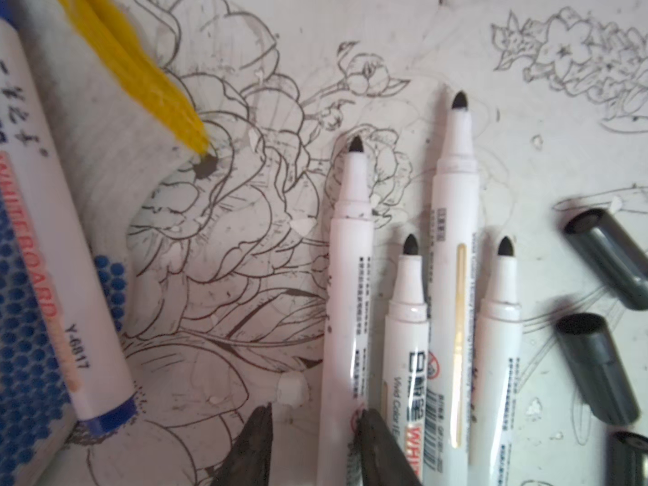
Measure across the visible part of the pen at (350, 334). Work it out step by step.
Real span ≈ 1.3 cm
Edge pixels: (324, 333), (368, 335)
Span in the image = sqrt((368 - 324)^2 + (335 - 333)^2) = 44 px
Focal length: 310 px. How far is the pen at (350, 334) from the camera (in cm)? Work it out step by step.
Depth = focal length * real span / span in the image = 310 * 1.3 / 44 = 9.2 cm
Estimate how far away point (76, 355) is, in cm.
8.0
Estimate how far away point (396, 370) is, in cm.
9.5
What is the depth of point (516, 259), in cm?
10.8
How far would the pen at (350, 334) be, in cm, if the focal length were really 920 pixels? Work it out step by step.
Depth = focal length * real span / span in the image = 920 * 1.3 / 44 = 27.2 cm
